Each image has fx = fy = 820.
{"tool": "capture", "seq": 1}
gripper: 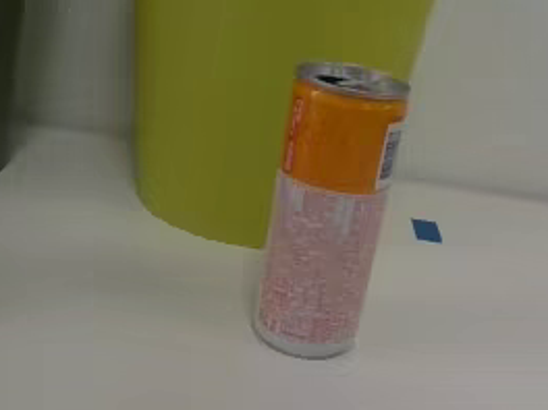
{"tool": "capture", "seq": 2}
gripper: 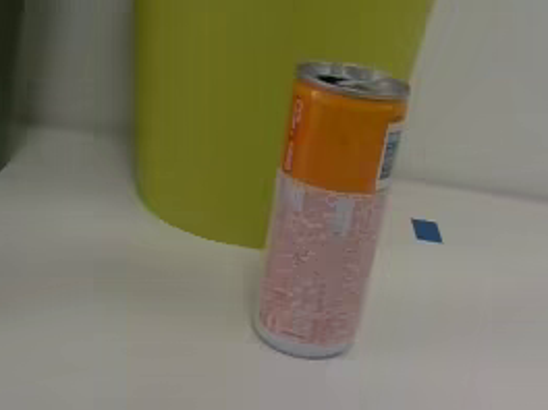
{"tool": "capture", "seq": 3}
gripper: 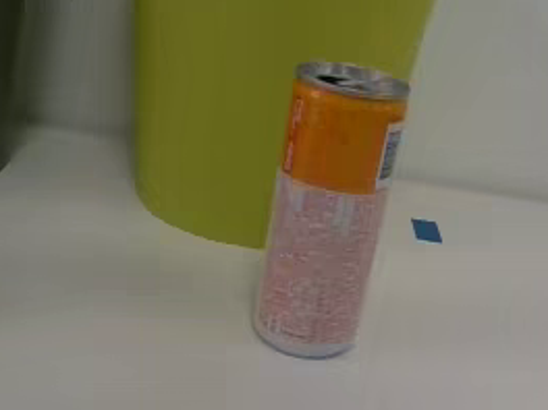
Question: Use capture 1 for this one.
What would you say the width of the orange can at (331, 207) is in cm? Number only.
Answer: 5.1

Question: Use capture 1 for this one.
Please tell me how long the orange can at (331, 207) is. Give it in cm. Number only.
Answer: 13.9

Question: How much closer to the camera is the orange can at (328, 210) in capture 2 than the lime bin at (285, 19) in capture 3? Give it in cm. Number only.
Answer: 6.9

